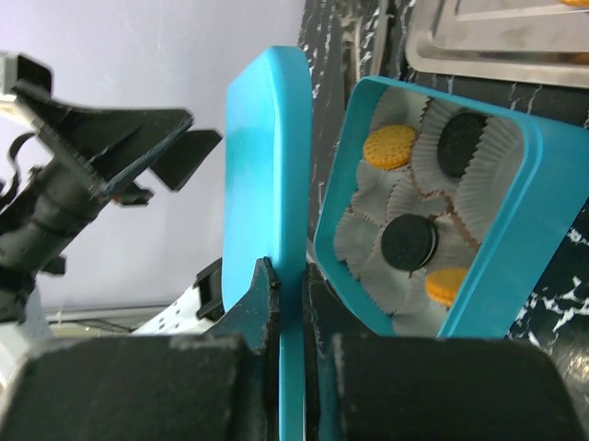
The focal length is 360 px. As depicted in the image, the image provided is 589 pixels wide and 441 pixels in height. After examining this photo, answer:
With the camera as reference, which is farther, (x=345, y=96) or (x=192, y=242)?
(x=192, y=242)

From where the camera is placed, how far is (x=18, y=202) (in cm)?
29.5

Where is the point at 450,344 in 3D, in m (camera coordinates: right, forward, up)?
(0.014, 0.033, -0.011)

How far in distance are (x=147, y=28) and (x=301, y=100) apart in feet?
1.88

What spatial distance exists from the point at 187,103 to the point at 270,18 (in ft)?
0.67

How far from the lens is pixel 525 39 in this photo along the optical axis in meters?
0.23

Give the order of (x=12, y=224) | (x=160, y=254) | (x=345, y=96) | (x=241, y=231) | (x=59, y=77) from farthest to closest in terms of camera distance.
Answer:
(x=160, y=254), (x=59, y=77), (x=345, y=96), (x=12, y=224), (x=241, y=231)

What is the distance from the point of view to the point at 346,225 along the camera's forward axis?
14.43 inches

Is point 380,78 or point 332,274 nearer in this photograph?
point 380,78

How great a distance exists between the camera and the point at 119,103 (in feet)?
1.96

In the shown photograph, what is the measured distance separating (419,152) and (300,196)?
0.20 meters

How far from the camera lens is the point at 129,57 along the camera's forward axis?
0.57 meters

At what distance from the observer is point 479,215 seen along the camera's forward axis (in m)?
0.23

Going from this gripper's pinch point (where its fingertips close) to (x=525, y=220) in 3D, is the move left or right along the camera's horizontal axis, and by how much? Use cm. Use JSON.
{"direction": "right", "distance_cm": 11.9}

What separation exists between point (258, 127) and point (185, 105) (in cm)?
54.4

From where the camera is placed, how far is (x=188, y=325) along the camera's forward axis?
0.43 meters

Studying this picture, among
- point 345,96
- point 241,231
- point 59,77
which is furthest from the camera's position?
point 59,77

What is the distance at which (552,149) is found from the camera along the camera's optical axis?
17.1 centimetres

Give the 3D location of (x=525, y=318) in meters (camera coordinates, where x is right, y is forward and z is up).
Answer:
(0.144, 0.225, -0.059)

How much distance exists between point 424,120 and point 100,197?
0.814ft

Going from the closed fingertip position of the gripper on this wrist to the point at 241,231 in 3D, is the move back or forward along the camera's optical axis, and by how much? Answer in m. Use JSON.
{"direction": "forward", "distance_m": 0.057}

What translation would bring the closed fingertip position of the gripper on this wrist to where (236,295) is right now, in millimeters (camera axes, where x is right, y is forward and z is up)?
(-37, 78, -25)

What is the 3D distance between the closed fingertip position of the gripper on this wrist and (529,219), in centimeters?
13.0

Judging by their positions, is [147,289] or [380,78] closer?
[380,78]

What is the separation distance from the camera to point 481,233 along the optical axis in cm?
22.8

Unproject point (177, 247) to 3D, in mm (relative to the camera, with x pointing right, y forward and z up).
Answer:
(-253, 752, -49)

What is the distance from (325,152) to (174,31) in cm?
33.0
